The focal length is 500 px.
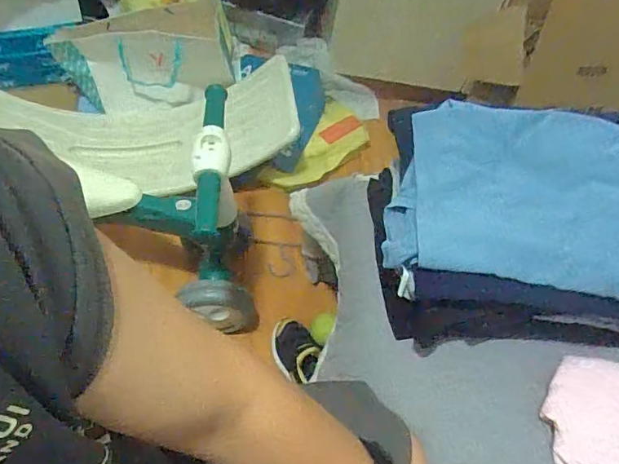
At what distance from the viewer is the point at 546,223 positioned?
55.3 cm

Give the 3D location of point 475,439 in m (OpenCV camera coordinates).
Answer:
(0.170, 0.216, 0.537)

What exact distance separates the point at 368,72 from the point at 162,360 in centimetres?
127.5

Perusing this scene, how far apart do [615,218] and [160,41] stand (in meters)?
0.981

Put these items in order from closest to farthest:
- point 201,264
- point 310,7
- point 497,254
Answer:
point 497,254 < point 201,264 < point 310,7

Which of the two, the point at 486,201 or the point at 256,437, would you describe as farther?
the point at 486,201

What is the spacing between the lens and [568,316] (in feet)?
1.866

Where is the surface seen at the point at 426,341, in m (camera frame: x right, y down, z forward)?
(0.133, 0.128, 0.598)

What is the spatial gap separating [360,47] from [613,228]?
99.2cm

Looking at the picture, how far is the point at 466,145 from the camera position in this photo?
61.3cm

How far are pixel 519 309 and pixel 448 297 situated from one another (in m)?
0.074

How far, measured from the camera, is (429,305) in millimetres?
566

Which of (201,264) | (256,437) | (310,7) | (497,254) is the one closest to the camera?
(256,437)

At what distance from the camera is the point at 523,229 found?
0.548 metres

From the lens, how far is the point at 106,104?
1.281 meters

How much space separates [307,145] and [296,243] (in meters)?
0.311

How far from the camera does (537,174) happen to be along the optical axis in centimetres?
59.0

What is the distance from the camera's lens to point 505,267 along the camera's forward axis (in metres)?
0.531

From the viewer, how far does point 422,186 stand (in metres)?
0.599

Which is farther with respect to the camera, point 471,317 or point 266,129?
point 266,129

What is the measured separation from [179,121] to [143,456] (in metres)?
1.032

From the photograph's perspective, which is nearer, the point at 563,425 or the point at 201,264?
the point at 563,425

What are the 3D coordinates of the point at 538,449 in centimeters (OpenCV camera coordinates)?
(23.2, 22.3, 53.9)
